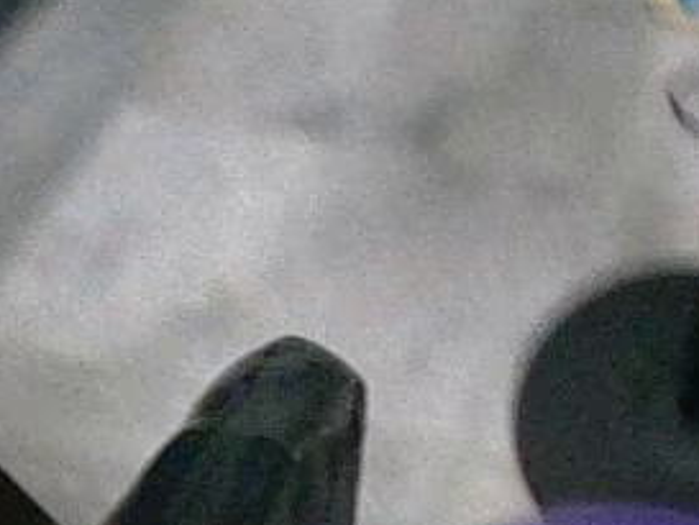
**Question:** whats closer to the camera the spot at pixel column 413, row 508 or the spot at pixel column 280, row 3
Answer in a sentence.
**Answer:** When the spot at pixel column 413, row 508 and the spot at pixel column 280, row 3 are compared by distance to the camera, the closer is the spot at pixel column 413, row 508.

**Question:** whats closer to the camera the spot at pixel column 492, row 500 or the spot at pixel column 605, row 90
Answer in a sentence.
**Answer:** When the spot at pixel column 492, row 500 and the spot at pixel column 605, row 90 are compared by distance to the camera, the closer is the spot at pixel column 492, row 500.

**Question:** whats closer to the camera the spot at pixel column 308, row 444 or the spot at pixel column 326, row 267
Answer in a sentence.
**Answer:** When the spot at pixel column 308, row 444 and the spot at pixel column 326, row 267 are compared by distance to the camera, the closer is the spot at pixel column 308, row 444.

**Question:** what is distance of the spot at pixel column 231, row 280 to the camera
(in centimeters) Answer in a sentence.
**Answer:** From where the picture was taken, the spot at pixel column 231, row 280 is about 91 cm away.

